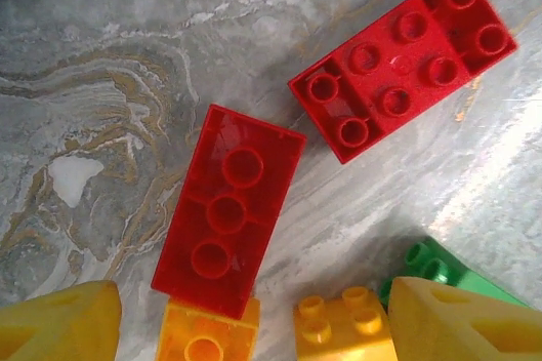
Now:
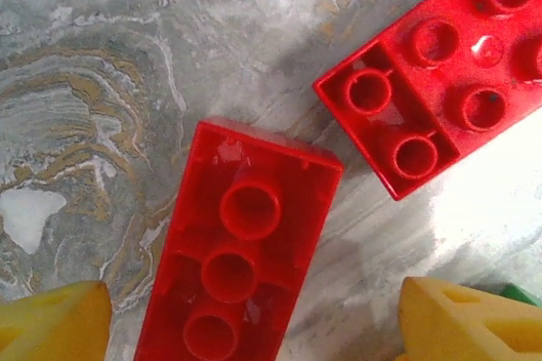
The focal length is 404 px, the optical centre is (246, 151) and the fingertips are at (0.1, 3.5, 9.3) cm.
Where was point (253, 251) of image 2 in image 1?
[243, 197]
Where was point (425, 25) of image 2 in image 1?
[362, 46]
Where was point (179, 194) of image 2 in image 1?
[194, 155]
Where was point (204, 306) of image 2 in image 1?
[207, 236]
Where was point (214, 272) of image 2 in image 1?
[215, 211]
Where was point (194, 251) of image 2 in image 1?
[201, 197]
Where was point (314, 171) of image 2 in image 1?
[287, 141]
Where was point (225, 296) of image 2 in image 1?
[223, 229]
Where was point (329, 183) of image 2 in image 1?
[297, 148]
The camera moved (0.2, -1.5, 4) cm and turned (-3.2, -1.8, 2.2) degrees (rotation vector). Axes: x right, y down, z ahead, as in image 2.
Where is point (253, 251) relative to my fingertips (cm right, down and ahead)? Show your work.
In image 1: (243, 197)
Lens distortion: small
Without the rotation = (243, 197) rotated by (3.2, 1.8, -2.2) degrees = (257, 174)
Parallax in y = 174 - 251 = -77 px
Pixels from centre = 174 - 151 = 23 px
Depth = (focal length * move down - pixels from centre * move ahead) / parallax = (404 * (-1.5) - 23 * 4) / (-77) = (-606 - 92) / (-77) = -698 / (-77) = 9.1 cm
Right of the camera = (x - centre x) * depth / focal length = (253 - 246) * 9.1 / 404 = 0.2 cm
Down from the camera = (y - centre y) * depth / focal length = (251 - 151) * 9.1 / 404 = 2.3 cm
From the fingertips = (right, down, depth) - fingertips = (0.2, 2.3, 9.1) - (0.1, 3.5, 9.3) = (0.1, -1.2, -0.2) cm
Is that point where the fingertips would close? maybe
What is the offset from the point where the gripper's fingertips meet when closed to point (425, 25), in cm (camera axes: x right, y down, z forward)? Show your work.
In image 1: (362, 46)
Lens distortion: small
Without the rotation = (362, 46) rotated by (3.2, 1.8, -2.2) degrees = (373, 16)
Parallax in x = 373 - 425 = -52 px
Pixels from centre = 373 - 246 = 127 px
Depth = (focal length * move right - pixels from centre * move ahead) / parallax = (404 * 0.2 - 127 * 4) / (-52) = (80.8 - 508) / (-52) = -427.2 / (-52) = 8.2 cm
Right of the camera = (x - centre x) * depth / focal length = (425 - 246) * 8.2 / 404 = 3.6 cm
Down from the camera = (y - centre y) * depth / focal length = (25 - 151) * 8.2 / 404 = -2.6 cm
From the fingertips = (right, down, depth) - fingertips = (3.6, -2.6, 8.2) - (0.1, 3.5, 9.3) = (3.5, -6.1, -1.1) cm
Is that point where the fingertips would close? no
